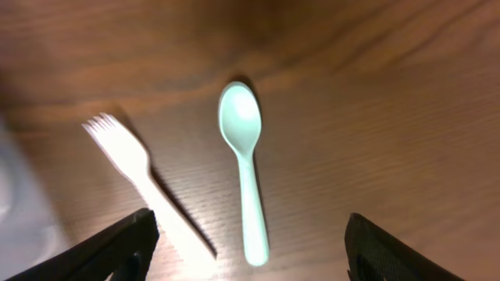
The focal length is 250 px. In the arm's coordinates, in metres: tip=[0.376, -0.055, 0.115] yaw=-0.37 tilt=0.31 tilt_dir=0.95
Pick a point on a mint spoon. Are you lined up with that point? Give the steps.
Mint spoon: at (244, 156)
Going straight down, the gripper lands at: (237, 163)
Error right in the image ≈ 0.006 m
Error up in the image ≈ 0.007 m
Image right, in the arm's axes = (cos(yaw), sin(yaw)) = (cos(-0.37), sin(-0.37)) = (0.932, -0.362)
Image up, in the arm's axes = (-sin(yaw), cos(yaw)) = (0.362, 0.932)
Move = error right * image right + error up * image up = 0.006 * (0.932, -0.362) + 0.007 * (0.362, 0.932) = (0.008, 0.004) m
Target = tip + move = (0.376, -0.055) + (0.008, 0.004) = (0.384, -0.051) m
Distance to move = sqrt(0.008^2 + 0.004^2) = 0.009 m
Lined up (within 0.02 m)? 0.009 < 0.02, so yes
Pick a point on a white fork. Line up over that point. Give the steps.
White fork: at (133, 168)
Going straight down, the gripper lands at: (237, 163)
Error right in the image ≈ -0.084 m
Error up in the image ≈ -0.002 m
Image right, in the arm's axes = (cos(yaw), sin(yaw)) = (cos(-0.37), sin(-0.37)) = (0.932, -0.362)
Image up, in the arm's axes = (-sin(yaw), cos(yaw)) = (0.362, 0.932)
Move = error right * image right + error up * image up = -0.084 * (0.932, -0.362) + (-0.002) * (0.362, 0.932) = (-0.079, 0.029) m
Target = tip + move = (0.376, -0.055) + (-0.079, 0.029) = (0.297, -0.026) m
Distance to move = sqrt((-0.079)^2 + 0.029^2) = 0.084 m
Already lined up (within 0.02 m)? 0.084 >= 0.02, so no
